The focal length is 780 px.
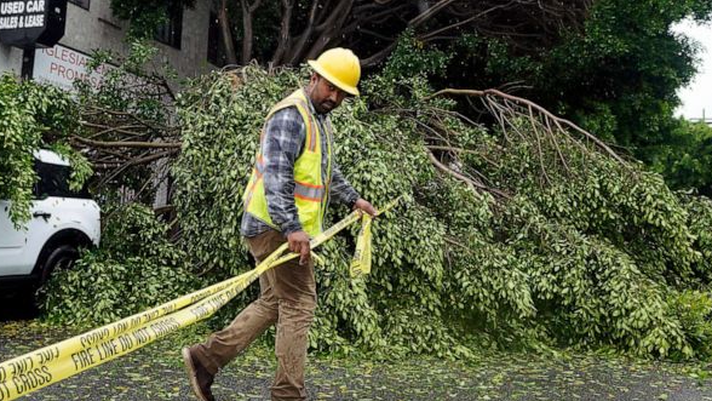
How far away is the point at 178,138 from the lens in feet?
31.5

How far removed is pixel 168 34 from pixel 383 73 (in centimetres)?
509

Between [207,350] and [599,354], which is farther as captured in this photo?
[599,354]

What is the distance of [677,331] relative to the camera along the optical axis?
7395mm

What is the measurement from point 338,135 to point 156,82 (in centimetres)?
478

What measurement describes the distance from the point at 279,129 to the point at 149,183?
6167 mm

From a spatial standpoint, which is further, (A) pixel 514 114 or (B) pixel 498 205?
(A) pixel 514 114

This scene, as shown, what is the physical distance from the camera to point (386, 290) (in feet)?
23.8

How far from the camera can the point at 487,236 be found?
8.22 m

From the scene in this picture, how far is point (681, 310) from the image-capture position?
7.75 metres

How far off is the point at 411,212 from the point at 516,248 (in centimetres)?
144

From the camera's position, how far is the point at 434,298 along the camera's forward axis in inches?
283

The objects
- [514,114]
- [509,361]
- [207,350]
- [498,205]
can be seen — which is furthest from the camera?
[514,114]

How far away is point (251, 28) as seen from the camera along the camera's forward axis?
49.5 feet

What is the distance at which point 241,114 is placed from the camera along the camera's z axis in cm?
776

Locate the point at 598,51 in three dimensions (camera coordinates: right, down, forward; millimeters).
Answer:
(4487, -2765, 14681)

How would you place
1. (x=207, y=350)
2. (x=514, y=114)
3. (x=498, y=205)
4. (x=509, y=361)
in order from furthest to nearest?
(x=514, y=114), (x=498, y=205), (x=509, y=361), (x=207, y=350)

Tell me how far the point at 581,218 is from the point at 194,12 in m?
11.8

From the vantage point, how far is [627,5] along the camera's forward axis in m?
13.6

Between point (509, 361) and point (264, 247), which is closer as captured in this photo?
point (264, 247)

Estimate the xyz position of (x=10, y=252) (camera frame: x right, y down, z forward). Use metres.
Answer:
(-3.42, 0.52, 7.57)

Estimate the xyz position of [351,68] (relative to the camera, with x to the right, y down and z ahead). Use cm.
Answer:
(-3, -74, 434)

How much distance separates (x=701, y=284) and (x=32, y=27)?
973cm
